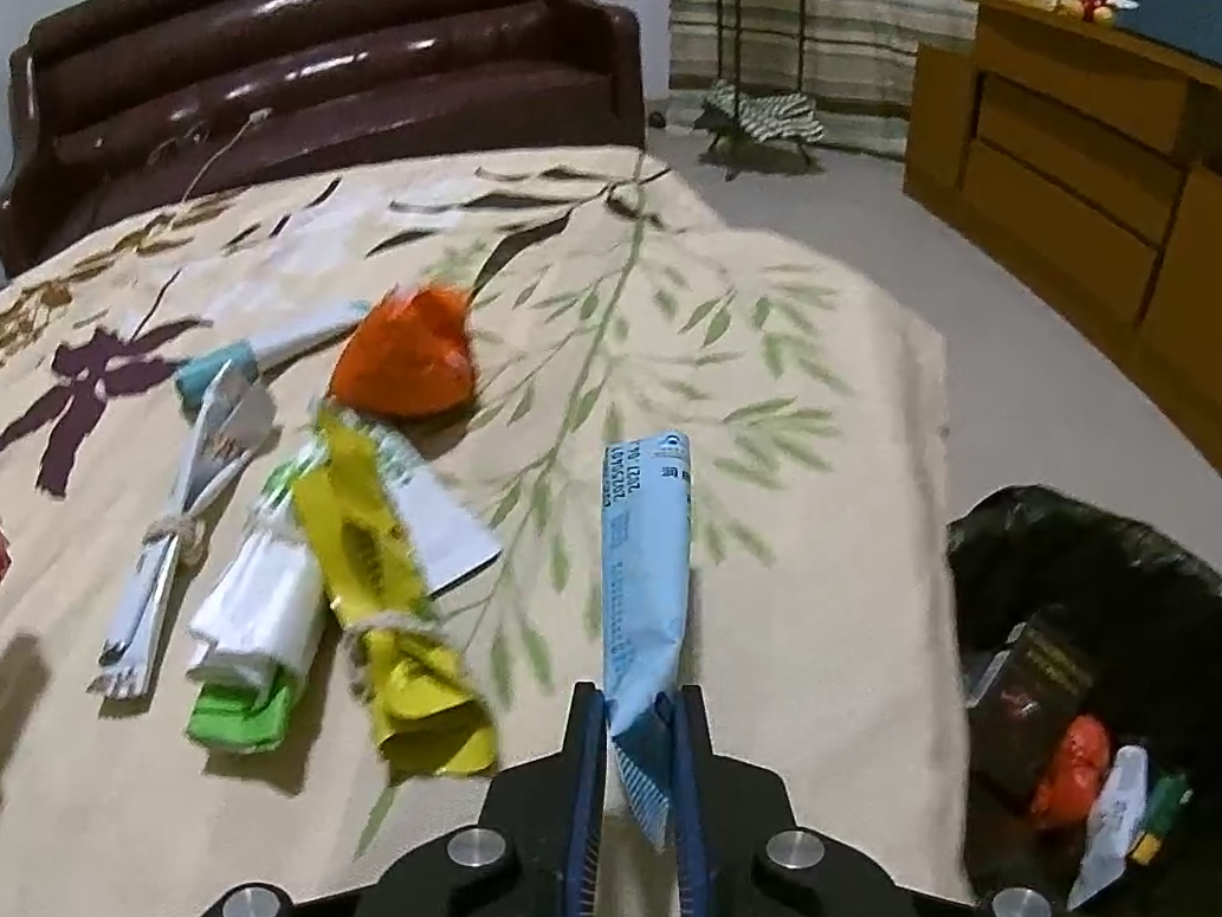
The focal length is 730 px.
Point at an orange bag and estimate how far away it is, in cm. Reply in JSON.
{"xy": [406, 355], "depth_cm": 20.0}
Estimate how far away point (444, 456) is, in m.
0.211
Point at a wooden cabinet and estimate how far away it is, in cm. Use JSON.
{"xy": [1149, 193], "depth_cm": 103.0}
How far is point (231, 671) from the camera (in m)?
0.135
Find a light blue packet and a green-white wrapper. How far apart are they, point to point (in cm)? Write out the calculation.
Light blue packet: at (646, 572), depth ≈ 13.2 cm
Green-white wrapper: at (262, 619), depth ≈ 13.9 cm
Offset across the image ≈ 8.2 cm
Depth offset = 13.9 - 13.2 = 0.7 cm
Straight-line distance = sqrt(offset across the image^2 + depth offset^2) = sqrt(8.2^2 + 0.7^2) = 8.2 cm
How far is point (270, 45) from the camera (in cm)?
169.1
